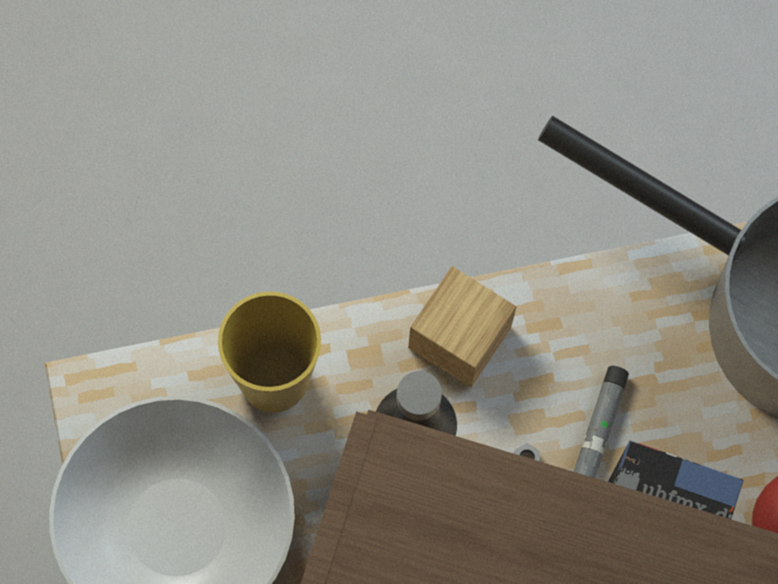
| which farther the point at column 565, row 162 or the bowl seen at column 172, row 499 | The point at column 565, row 162. |
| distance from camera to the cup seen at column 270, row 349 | 1.72 m. |
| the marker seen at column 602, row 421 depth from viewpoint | 1.70 m. |
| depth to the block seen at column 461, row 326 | 1.67 m. |
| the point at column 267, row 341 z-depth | 1.71 m. |
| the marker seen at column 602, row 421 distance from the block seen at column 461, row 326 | 0.13 m. |
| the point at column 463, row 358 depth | 1.67 m. |
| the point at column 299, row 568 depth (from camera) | 1.68 m. |
